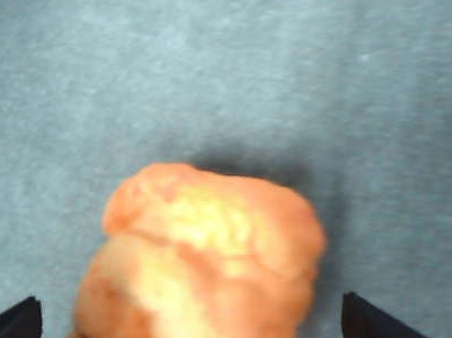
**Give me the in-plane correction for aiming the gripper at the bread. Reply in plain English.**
I'd say 0 millimetres right and 10 millimetres up.

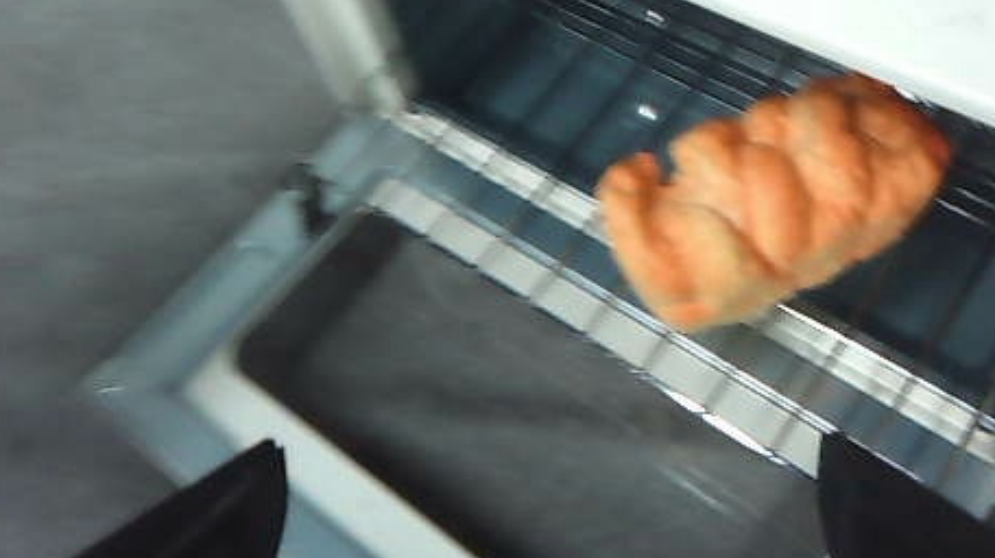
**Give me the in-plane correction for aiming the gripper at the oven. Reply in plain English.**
I'd say 3 millimetres right and 162 millimetres down.

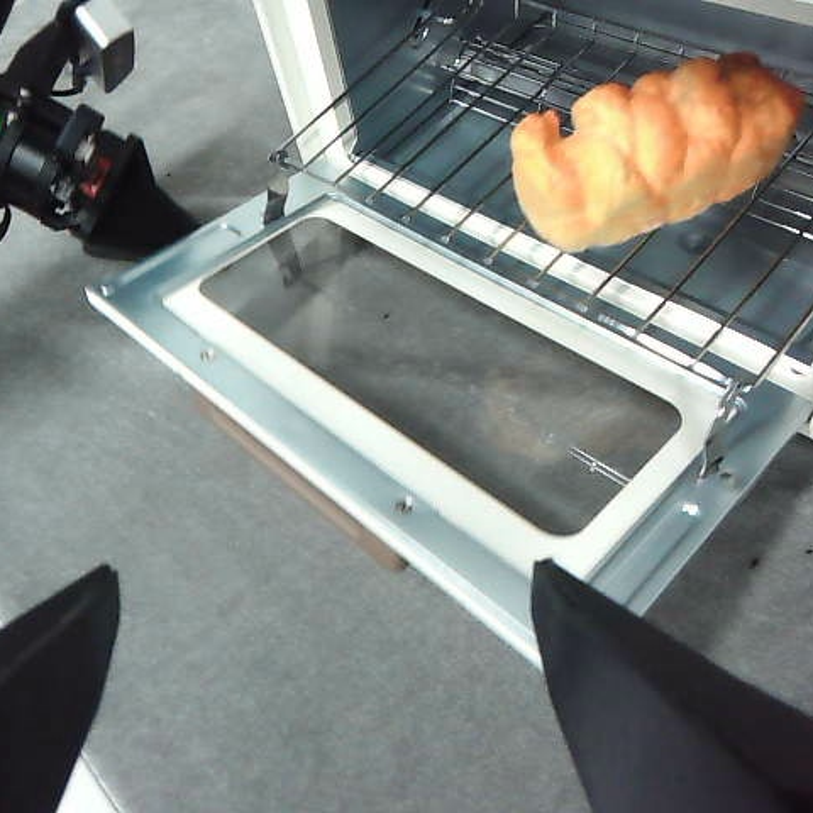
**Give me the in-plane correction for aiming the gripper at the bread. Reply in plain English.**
I'd say 128 millimetres right and 58 millimetres up.

